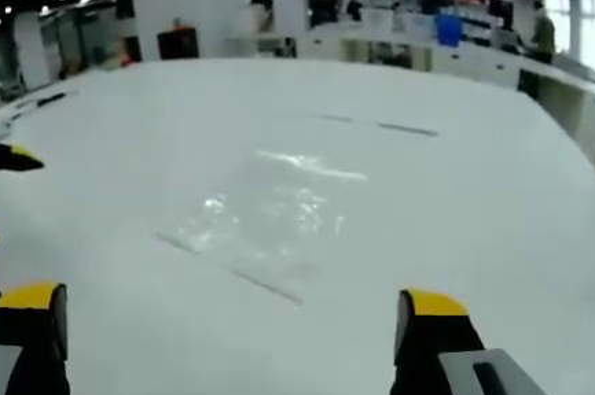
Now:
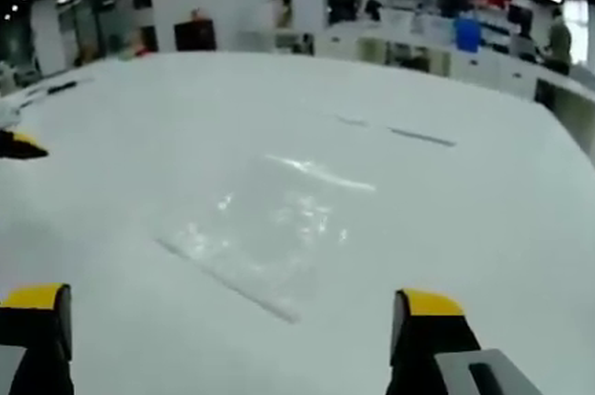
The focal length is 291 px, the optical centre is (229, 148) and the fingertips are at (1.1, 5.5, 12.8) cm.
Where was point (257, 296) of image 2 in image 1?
[262, 280]
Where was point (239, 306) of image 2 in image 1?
[244, 292]
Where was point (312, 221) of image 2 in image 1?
[308, 211]
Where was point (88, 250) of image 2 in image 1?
[88, 250]
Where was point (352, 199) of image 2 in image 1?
[346, 190]
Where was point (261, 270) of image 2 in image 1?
[263, 257]
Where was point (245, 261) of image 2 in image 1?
[246, 249]
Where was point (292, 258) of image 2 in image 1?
[291, 246]
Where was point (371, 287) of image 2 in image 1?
[370, 272]
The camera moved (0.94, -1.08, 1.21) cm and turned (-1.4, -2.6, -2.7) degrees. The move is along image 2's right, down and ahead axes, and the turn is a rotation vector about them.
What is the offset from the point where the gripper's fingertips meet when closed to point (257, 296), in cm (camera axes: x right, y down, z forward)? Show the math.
Match in image 1: (262, 280)
Lens distortion: too large to triangulate
Estimated depth ≈ 21.2 cm
Right of the camera ≈ 2.3 cm
Down from the camera ≈ 12.0 cm
Offset = (right, down, depth) - fingertips = (2.3, 12.0, 21.2) - (1.1, 5.5, 12.8) = (1.2, 6.5, 8.4) cm
Is that point where the fingertips would close? no
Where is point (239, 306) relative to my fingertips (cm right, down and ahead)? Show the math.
Match in image 1: (244, 292)
Lens distortion: too large to triangulate
Estimated depth ≈ 20.5 cm
Right of the camera ≈ 0.8 cm
Down from the camera ≈ 12.5 cm
Offset = (right, down, depth) - fingertips = (0.8, 12.5, 20.5) - (1.1, 5.5, 12.8) = (-0.3, 7.0, 7.7) cm
Is that point where the fingertips would close? no
